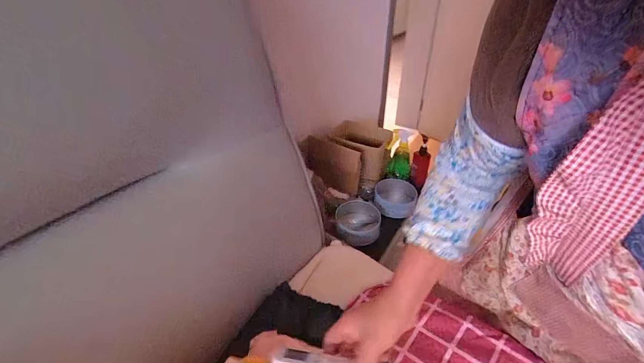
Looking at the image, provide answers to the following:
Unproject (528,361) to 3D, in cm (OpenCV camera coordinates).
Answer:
(35.5, 31.0, 50.8)

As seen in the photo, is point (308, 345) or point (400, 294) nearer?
point (400, 294)

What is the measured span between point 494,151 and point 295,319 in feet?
1.371

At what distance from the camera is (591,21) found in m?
0.153

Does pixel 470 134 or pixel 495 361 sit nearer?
pixel 470 134

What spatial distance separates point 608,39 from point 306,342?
20.23 inches

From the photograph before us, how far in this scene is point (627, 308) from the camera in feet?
0.689

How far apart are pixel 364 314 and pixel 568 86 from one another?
325mm

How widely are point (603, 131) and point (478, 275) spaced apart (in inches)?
18.17

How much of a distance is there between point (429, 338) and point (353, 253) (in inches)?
9.70

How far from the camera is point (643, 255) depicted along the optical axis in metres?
0.187

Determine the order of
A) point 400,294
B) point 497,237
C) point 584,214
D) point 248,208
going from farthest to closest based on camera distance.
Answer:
point 248,208
point 497,237
point 400,294
point 584,214

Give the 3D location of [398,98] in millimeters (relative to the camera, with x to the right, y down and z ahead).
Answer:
(654, -705, 2511)

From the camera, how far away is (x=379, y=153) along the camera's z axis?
0.994m

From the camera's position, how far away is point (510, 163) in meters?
0.313

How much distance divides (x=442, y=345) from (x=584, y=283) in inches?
14.02

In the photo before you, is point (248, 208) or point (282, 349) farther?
point (248, 208)

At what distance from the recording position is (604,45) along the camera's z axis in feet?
0.503

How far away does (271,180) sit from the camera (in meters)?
0.626

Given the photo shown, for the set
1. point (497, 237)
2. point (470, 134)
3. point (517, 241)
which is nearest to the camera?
point (470, 134)

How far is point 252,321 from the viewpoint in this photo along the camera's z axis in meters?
0.529

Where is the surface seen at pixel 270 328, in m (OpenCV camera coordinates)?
(-0.091, 0.259, 0.522)

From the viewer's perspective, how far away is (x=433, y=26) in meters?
2.114
